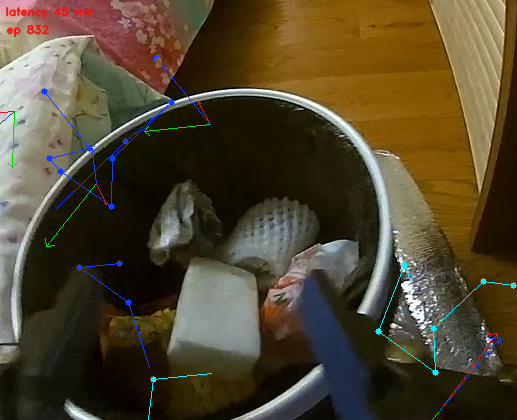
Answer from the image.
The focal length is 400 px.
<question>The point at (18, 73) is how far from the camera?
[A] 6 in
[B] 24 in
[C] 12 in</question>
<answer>[C] 12 in</answer>
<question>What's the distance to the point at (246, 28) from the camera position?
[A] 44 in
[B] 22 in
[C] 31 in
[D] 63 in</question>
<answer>[A] 44 in</answer>
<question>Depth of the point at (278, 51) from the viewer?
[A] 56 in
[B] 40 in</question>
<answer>[B] 40 in</answer>
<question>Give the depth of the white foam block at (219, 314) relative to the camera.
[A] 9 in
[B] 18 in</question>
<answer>[A] 9 in</answer>
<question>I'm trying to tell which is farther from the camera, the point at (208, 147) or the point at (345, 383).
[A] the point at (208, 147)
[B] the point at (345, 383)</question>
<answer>[A] the point at (208, 147)</answer>
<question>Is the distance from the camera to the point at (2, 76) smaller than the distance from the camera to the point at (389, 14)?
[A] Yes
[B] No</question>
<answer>[A] Yes</answer>
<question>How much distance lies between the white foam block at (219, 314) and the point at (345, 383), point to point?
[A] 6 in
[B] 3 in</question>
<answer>[A] 6 in</answer>
